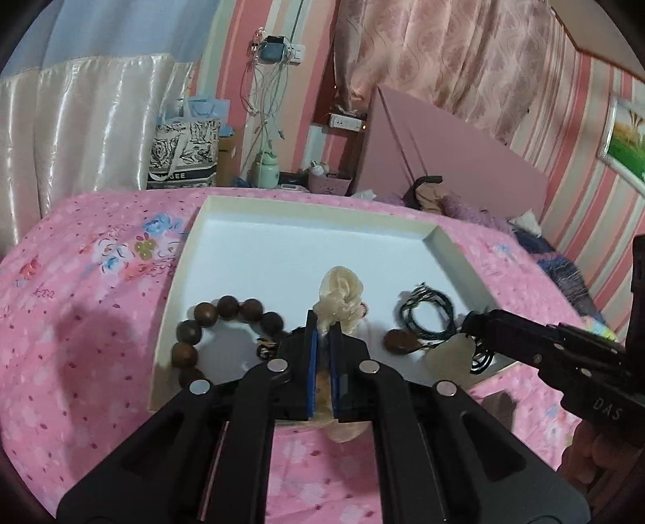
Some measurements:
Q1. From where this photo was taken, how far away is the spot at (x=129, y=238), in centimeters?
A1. Around 20.6 centimeters.

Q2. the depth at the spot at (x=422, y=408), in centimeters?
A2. Around 6.3 centimeters.

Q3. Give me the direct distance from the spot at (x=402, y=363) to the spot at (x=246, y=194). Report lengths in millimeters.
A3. Around 297 millimeters.

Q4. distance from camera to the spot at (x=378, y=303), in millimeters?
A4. Around 241 millimeters.

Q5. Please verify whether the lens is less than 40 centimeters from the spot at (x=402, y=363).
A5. Yes.

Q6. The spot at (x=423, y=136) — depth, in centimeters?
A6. Around 104.2 centimeters.

